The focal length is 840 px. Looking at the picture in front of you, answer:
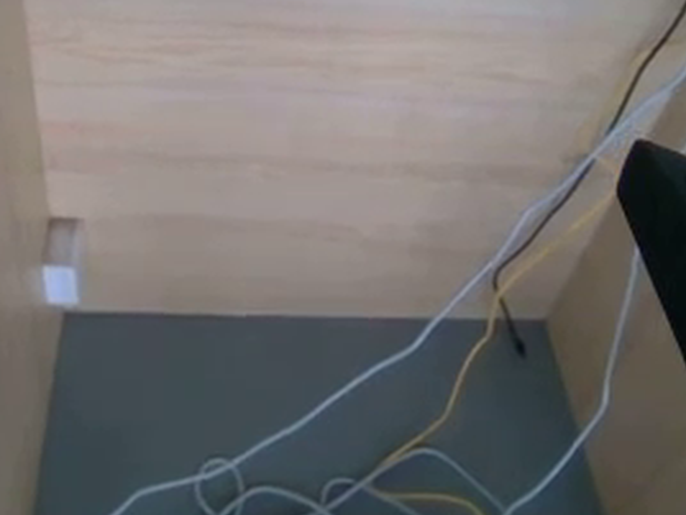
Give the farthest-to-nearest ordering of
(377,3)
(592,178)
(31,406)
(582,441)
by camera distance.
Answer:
(582,441) → (592,178) → (31,406) → (377,3)

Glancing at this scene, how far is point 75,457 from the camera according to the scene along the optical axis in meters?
1.06

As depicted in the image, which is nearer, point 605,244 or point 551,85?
point 551,85

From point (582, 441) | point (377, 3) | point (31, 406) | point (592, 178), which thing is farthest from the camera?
point (582, 441)

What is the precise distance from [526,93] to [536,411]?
18.78 inches

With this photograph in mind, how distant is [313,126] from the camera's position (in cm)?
97.2

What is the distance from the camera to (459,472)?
1151mm

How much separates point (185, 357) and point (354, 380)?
9.37 inches

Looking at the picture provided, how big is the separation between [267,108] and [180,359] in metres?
0.41

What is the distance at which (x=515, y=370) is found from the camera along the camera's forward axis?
1.25m

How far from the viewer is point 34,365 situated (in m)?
0.97

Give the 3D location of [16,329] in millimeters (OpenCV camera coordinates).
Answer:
(-339, 77, 845)

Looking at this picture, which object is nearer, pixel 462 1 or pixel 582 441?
pixel 462 1

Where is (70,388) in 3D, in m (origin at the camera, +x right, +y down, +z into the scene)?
(-0.366, 0.178, 1.105)

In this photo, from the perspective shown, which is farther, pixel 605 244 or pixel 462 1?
pixel 605 244

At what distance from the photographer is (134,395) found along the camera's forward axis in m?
1.12

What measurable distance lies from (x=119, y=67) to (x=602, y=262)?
681 mm

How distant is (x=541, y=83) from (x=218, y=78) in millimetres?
365

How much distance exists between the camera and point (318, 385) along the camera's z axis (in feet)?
3.87

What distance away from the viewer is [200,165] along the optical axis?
991 mm

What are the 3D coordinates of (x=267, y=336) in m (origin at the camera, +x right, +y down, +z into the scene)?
(-0.110, 0.116, 1.207)

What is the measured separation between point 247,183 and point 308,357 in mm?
300

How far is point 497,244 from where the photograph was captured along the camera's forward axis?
1.18 m
